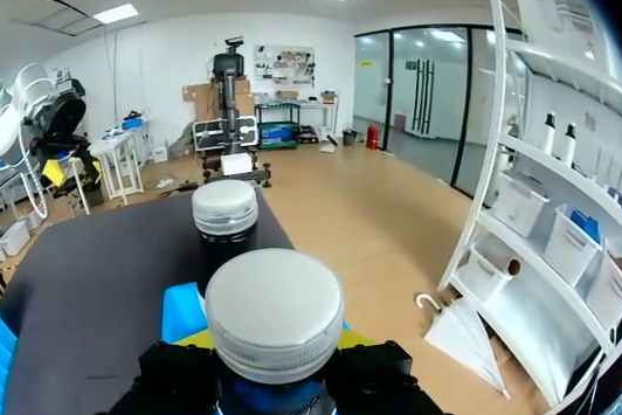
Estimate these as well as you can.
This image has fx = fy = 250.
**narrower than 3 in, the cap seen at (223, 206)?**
yes

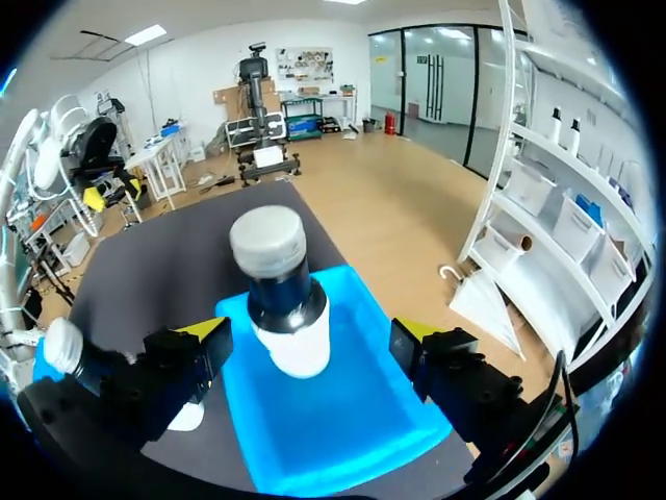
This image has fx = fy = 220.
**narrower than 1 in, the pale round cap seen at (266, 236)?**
no

